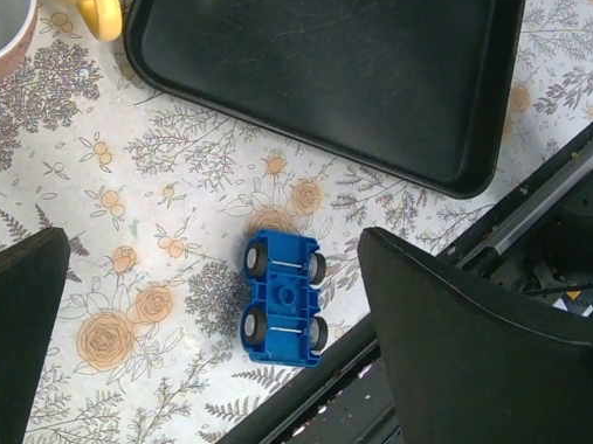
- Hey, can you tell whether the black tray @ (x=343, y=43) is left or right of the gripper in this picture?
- right
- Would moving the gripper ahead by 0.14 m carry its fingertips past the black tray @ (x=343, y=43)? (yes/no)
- no
